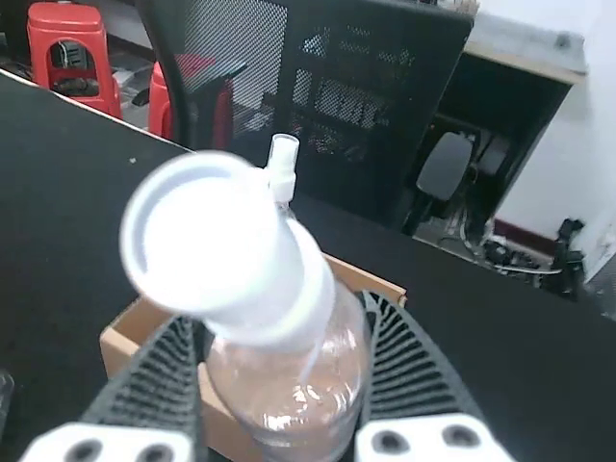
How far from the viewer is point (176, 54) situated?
2.143 feet

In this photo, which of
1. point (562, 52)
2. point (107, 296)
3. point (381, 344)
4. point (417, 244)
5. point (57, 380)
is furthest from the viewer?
point (562, 52)

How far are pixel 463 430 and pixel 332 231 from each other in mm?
358

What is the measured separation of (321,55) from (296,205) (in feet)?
0.788

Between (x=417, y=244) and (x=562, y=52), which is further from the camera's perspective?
(x=562, y=52)

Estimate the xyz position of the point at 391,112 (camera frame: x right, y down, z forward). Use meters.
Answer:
(0.120, -0.155, 0.595)

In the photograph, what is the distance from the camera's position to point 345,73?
583 mm

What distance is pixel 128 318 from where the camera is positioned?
274 millimetres

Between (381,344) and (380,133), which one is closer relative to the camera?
(381,344)

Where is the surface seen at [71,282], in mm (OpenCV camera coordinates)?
(-180, 44, 342)

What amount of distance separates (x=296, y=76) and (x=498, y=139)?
3.195 feet

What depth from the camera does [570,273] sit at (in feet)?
3.906

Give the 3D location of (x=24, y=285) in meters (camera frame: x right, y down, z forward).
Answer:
(-0.212, 0.045, 0.334)

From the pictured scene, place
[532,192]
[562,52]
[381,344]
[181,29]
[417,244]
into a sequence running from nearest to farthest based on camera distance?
1. [381,344]
2. [417,244]
3. [181,29]
4. [562,52]
5. [532,192]

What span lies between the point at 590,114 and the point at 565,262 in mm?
426

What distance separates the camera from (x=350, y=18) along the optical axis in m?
0.535

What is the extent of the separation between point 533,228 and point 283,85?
3.860 feet

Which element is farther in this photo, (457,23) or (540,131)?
(540,131)

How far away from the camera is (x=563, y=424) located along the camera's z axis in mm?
312

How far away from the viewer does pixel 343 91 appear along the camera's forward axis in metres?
0.602

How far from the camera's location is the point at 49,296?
32.9cm

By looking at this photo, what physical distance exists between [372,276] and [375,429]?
0.254 m

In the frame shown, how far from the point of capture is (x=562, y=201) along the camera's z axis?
1377 millimetres
